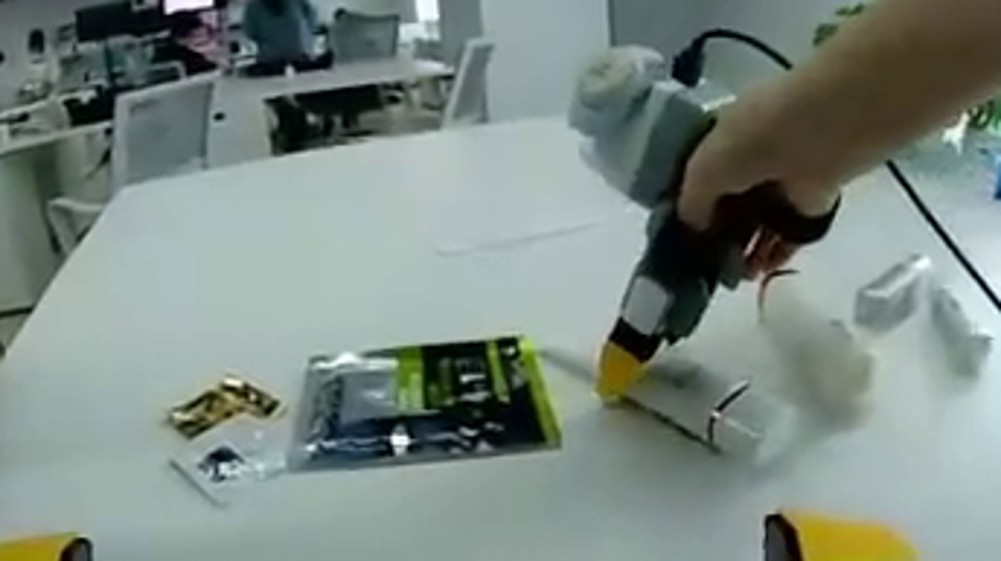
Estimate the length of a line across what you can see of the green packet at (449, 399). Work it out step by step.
True size ≈ 15.9 cm
Edge pixels: (299, 414), (545, 391)
Apparent size = √((545 − 299)² + (414 − 391)²) = 247 px
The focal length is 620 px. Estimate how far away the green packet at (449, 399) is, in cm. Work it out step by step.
Depth = focal length × true size / apparent size = 620 × 15.9 / 247 = 39.9 cm
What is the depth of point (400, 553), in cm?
27.3
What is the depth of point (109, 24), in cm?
466.9
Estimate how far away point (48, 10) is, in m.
4.786
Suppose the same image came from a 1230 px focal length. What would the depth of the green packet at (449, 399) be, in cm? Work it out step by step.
Depth = focal length × true size / apparent size = 1230 × 15.9 / 247 = 79.2 cm
